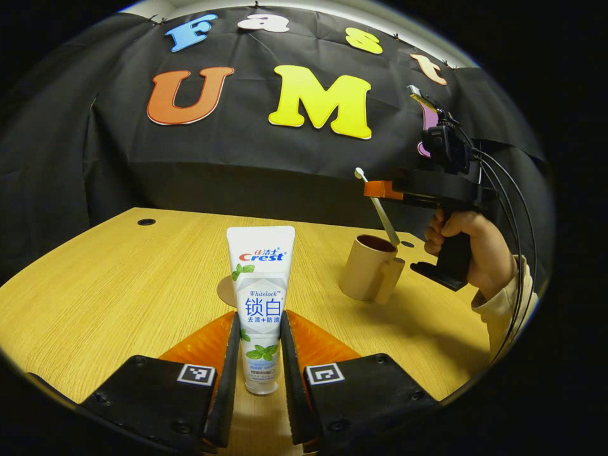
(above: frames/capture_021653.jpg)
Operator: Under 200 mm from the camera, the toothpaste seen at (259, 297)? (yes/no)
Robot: Yes
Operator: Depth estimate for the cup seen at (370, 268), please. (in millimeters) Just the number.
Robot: 279
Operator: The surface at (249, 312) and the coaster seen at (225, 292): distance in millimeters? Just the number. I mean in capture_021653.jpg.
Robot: 169
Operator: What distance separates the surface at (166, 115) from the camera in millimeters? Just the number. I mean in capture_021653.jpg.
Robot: 431
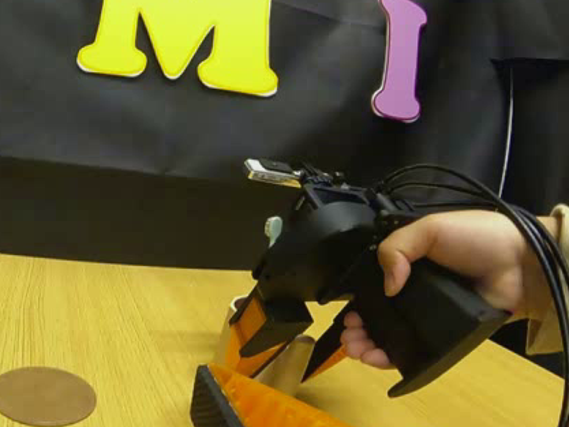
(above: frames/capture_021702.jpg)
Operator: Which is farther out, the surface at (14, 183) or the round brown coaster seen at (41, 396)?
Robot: surface at (14, 183)
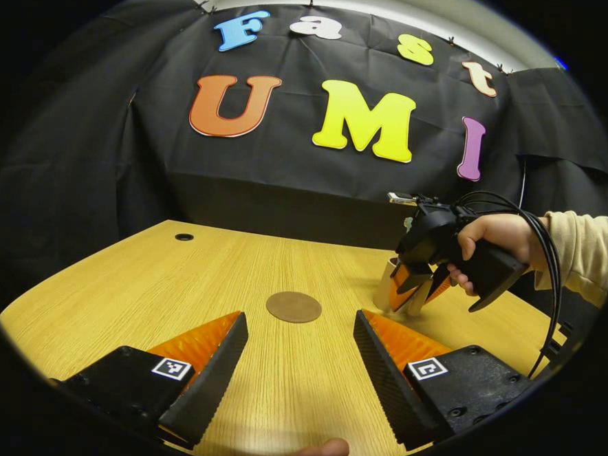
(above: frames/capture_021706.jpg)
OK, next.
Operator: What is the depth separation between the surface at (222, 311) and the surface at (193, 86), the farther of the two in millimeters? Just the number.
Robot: 265
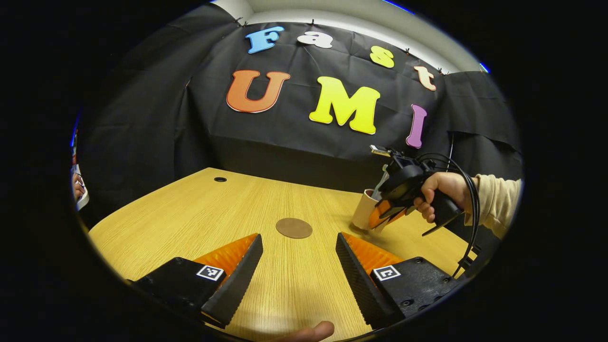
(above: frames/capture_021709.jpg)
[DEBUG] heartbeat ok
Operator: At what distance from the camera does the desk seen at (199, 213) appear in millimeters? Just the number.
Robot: 281
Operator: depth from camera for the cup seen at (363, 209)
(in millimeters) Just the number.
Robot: 337
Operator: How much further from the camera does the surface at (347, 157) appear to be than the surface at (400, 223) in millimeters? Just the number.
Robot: 247
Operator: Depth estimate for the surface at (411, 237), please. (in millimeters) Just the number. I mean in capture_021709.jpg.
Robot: 349
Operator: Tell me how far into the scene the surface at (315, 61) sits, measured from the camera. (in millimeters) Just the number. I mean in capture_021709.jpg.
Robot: 588
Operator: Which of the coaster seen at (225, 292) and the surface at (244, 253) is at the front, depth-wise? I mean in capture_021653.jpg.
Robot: surface at (244, 253)
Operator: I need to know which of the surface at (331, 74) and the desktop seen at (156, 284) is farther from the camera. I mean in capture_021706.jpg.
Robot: surface at (331, 74)
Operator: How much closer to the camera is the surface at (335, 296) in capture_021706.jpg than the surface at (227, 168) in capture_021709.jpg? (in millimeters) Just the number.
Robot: 278
